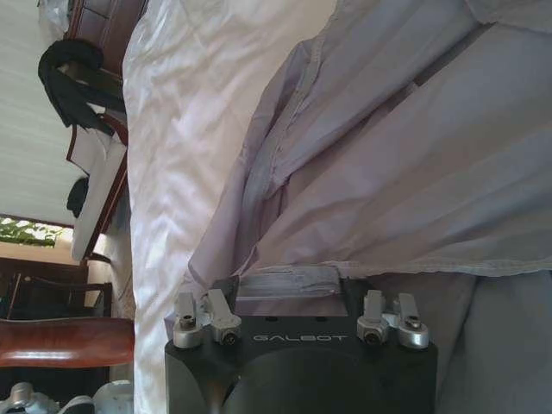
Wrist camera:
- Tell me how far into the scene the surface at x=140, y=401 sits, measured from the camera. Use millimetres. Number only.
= 457
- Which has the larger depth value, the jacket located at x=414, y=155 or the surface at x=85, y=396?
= surface at x=85, y=396
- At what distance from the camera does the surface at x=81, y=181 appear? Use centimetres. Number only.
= 366.5
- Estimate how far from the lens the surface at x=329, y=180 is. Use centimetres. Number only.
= 21.6
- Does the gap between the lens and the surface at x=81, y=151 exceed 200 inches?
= no
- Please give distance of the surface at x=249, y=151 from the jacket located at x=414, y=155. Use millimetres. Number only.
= 129
